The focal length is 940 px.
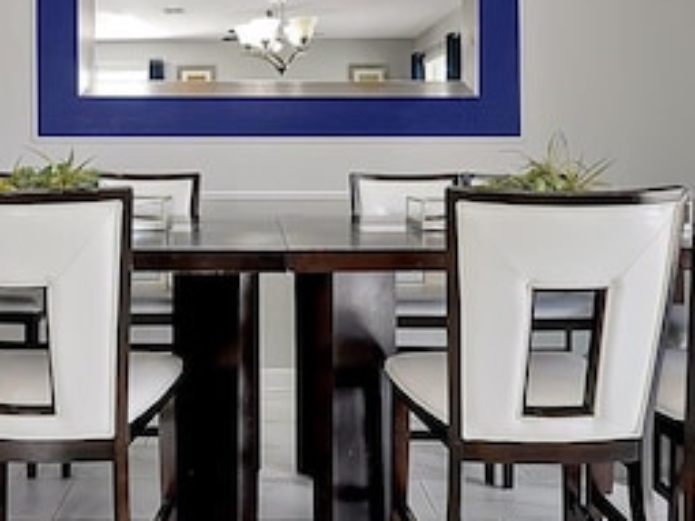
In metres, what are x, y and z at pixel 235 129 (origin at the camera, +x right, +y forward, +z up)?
(-0.49, 4.09, 0.58)

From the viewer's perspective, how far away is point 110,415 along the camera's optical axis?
1.66 meters

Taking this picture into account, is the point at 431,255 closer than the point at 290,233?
Yes

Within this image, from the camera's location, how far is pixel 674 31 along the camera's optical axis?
4.27 m

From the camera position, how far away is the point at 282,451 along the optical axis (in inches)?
132

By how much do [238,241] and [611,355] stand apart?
2.54ft

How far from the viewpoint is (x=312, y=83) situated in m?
4.08

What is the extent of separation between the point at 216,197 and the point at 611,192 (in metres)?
2.63

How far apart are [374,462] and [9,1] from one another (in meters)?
2.81

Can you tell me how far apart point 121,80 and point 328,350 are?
2.37 m

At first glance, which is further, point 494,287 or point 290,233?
point 290,233

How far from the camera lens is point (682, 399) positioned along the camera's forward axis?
1987mm

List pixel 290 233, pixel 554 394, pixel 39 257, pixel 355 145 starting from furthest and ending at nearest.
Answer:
pixel 355 145
pixel 290 233
pixel 554 394
pixel 39 257

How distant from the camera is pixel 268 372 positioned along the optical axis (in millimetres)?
4246

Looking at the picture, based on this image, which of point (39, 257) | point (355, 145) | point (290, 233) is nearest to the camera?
point (39, 257)

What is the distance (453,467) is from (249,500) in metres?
0.54

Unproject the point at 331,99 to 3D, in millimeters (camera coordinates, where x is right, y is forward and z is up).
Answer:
(-76, 4101, 706)

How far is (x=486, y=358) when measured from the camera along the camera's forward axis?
169 centimetres

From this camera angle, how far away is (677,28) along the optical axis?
14.0 feet

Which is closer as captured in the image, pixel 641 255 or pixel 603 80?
pixel 641 255

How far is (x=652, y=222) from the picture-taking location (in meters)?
1.67

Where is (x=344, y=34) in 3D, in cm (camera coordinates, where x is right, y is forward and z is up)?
(-2, 407, 99)

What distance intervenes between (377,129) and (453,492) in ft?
8.60
